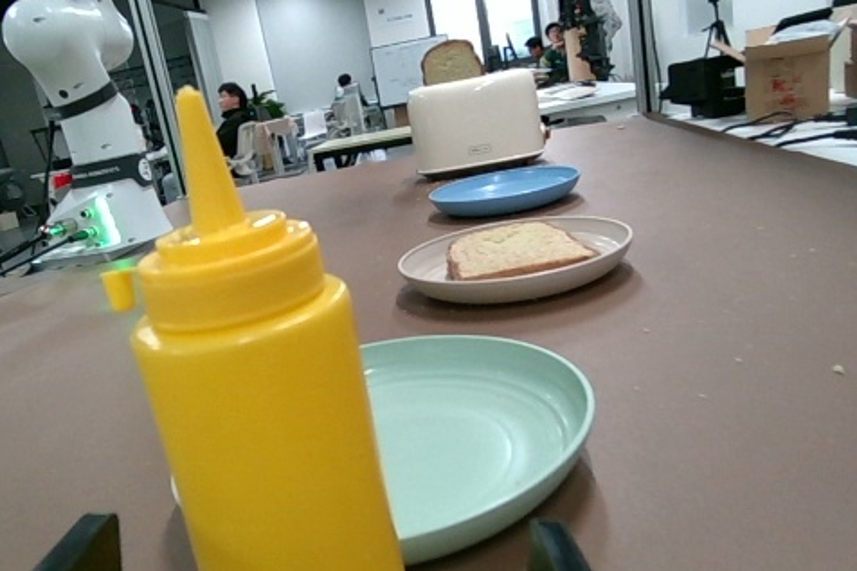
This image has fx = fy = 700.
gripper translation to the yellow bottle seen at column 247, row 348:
left: 1.4 cm, up: 5.1 cm and back: 2.7 cm
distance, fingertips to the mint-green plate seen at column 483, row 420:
20.2 cm
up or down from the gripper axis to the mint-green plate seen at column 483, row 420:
down
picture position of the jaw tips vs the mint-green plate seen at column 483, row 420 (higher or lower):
lower
